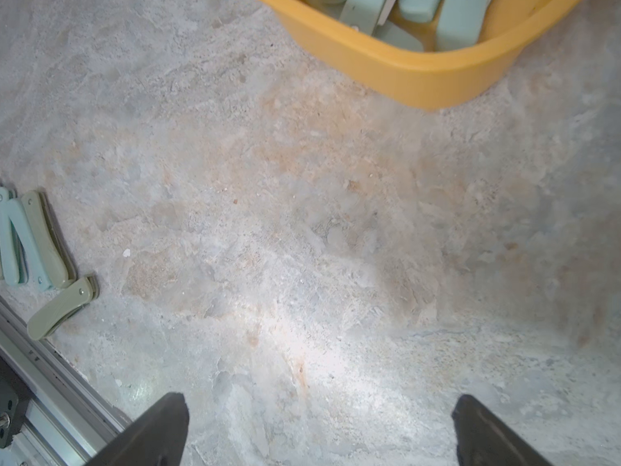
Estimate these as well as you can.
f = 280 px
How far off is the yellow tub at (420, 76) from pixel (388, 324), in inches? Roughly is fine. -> roughly 5 inches
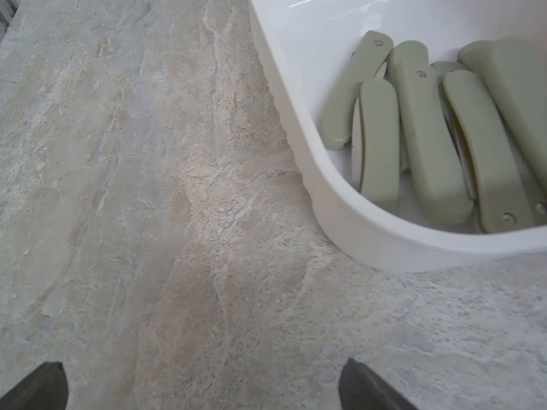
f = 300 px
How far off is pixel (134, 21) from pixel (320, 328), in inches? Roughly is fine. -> roughly 12 inches
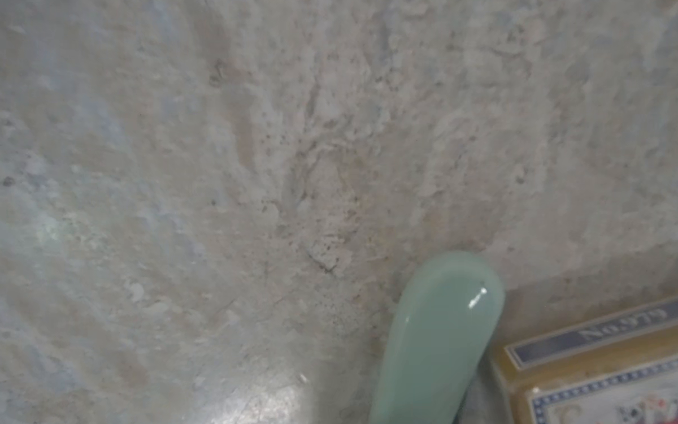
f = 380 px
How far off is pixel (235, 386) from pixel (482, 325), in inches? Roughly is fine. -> roughly 3 inches
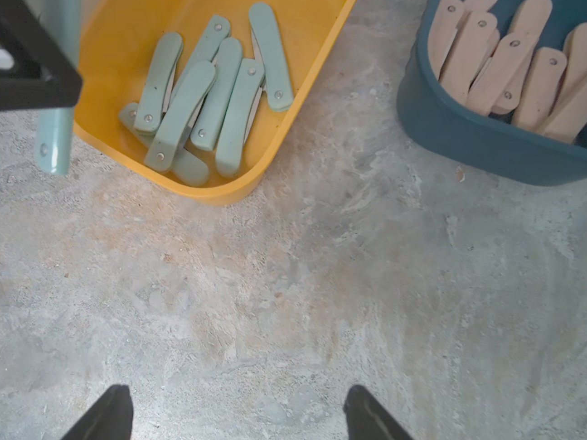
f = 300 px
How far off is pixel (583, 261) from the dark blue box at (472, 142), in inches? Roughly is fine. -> roughly 5 inches
